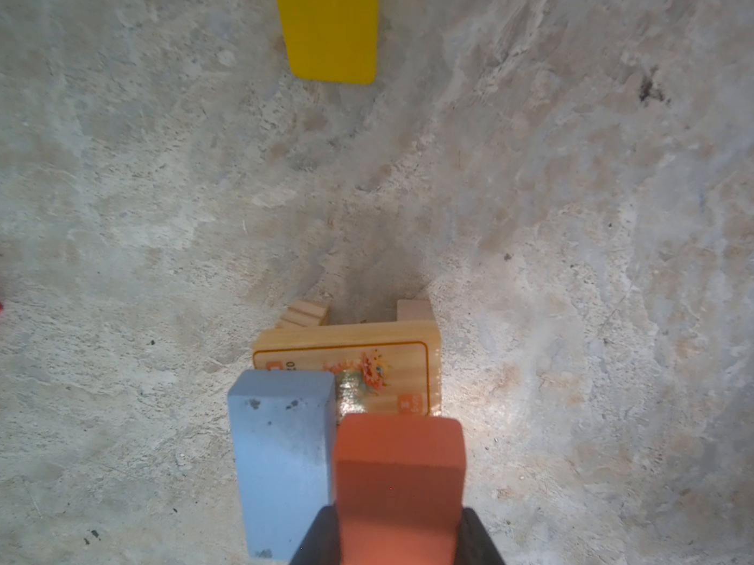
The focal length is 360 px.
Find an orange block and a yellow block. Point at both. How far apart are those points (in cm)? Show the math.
Orange block: pixel (399, 455), depth ≈ 8.0 cm
Yellow block: pixel (327, 2), depth ≈ 10.6 cm
Gap in the image plane ≈ 11.7 cm
Depth gap = 10.6 − 8.0 = 2.6 cm
Distance = √(gap in the image plane² + depth gap²) = √(11.7² + 2.6²) = 12.0 cm
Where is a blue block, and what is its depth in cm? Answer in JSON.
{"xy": [280, 402], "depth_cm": 10.2}
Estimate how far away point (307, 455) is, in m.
0.107
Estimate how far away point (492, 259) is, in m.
0.148
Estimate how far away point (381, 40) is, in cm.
12.3
